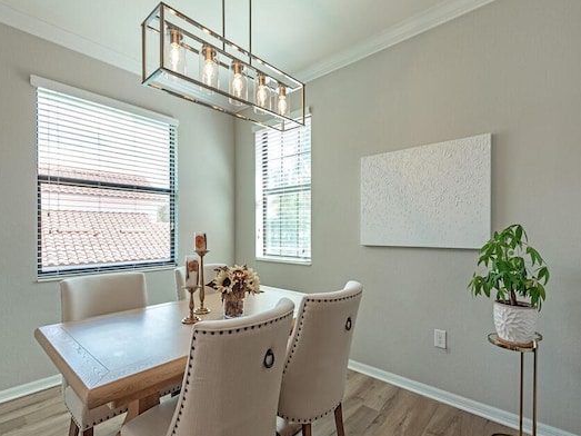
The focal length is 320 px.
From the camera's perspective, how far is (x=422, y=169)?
7.71 feet

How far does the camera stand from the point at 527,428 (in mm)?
1924

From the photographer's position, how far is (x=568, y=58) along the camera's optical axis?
188cm

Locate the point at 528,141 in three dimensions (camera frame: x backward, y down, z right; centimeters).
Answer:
(-199, -45, 142)

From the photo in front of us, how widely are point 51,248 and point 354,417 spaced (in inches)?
101

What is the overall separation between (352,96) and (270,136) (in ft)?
3.43

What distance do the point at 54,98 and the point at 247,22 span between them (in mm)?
1606

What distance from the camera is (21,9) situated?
2197 millimetres

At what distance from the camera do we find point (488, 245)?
5.73ft

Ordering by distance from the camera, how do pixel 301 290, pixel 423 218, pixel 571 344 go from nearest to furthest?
1. pixel 571 344
2. pixel 423 218
3. pixel 301 290

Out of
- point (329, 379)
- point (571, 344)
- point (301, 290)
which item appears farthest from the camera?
point (301, 290)

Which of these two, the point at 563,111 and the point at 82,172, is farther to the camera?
the point at 82,172

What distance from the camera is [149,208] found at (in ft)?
9.86

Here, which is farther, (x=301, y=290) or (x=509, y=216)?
(x=301, y=290)

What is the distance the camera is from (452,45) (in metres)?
2.29

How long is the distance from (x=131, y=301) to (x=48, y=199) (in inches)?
47.0

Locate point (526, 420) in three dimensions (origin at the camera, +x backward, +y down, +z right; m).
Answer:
(-1.93, 1.23, 1.42)

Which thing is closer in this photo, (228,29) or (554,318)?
(554,318)

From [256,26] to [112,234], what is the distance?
209cm

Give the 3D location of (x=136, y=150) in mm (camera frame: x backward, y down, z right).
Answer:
(-2924, -623, -1449)

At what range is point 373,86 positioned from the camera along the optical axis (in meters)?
2.66

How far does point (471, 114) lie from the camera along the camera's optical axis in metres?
2.19

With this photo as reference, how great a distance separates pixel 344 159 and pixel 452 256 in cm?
116
